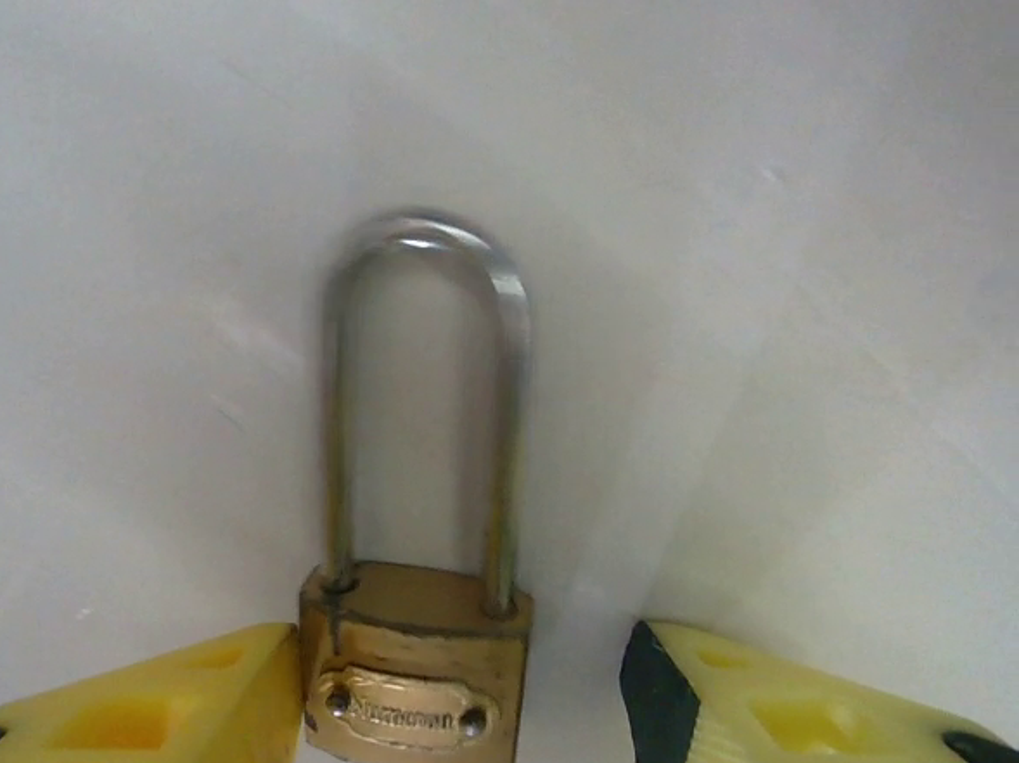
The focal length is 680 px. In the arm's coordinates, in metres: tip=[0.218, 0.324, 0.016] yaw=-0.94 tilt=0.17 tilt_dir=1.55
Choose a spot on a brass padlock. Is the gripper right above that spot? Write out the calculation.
Brass padlock: at (414, 653)
Going straight down, the gripper lands at: (471, 658)
Offset right in the image ≈ -0.006 m
Offset up in the image ≈ 0.008 m
Image right, in the arm's axes = (cos(yaw), sin(yaw)) = (cos(-0.94), sin(-0.94)) = (0.590, -0.808)
Image up, in the arm's axes = (-sin(yaw), cos(yaw)) = (0.808, 0.590)
Move = offset right × image right + offset up × image up = -0.006 × (0.590, -0.808) + 0.008 × (0.808, 0.590) = (0.003, 0.010) m
New position = tip + move = (0.218, 0.324) + (0.003, 0.010) = (0.221, 0.334) m
Distance to move = √(0.003² + 0.010²) = 0.010 m
Lined up (within 0.02 m)? 0.010 < 0.02, so yes
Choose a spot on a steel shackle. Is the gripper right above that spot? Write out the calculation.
Steel shackle: at (417, 232)
Going straight down, the gripper lands at: (471, 658)
Offset right in the image ≈ -0.007 m
Offset up in the image ≈ 0.057 m
Image right, in the arm's axes = (cos(yaw), sin(yaw)) = (cos(-0.94), sin(-0.94)) = (0.590, -0.808)
Image up, in the arm's axes = (-sin(yaw), cos(yaw)) = (0.808, 0.590)
Move = offset right × image right + offset up × image up = -0.007 × (0.590, -0.808) + 0.057 × (0.808, 0.590) = (0.042, 0.039) m
New position = tip + move = (0.218, 0.324) + (0.042, 0.039) = (0.260, 0.363) m
Distance to move = √(0.042² + 0.039²) = 0.057 m
Lined up (within 0.02 m)? 0.057 ≥ 0.02, so no
